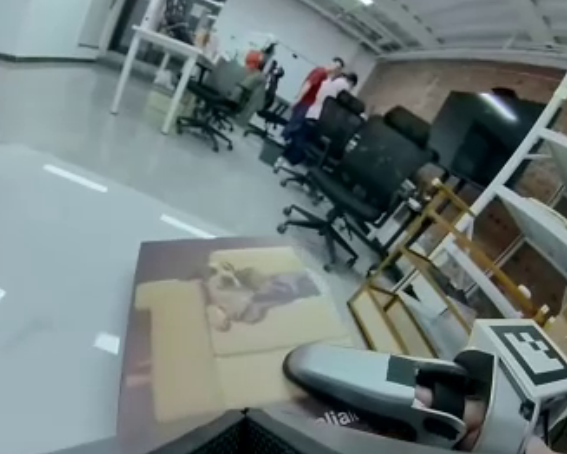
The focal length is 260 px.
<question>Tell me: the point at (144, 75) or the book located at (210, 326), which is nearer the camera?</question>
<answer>The book located at (210, 326) is the nearer one.</answer>
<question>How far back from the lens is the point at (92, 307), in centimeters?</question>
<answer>Around 19 centimeters.</answer>
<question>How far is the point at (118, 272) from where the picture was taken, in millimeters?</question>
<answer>About 235 millimeters from the camera.</answer>
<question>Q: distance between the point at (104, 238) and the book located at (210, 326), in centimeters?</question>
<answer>It comes to 19 centimeters.</answer>
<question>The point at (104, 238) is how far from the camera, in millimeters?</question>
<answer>Maybe 260 millimeters.</answer>
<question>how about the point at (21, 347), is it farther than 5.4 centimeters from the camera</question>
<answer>Yes</answer>
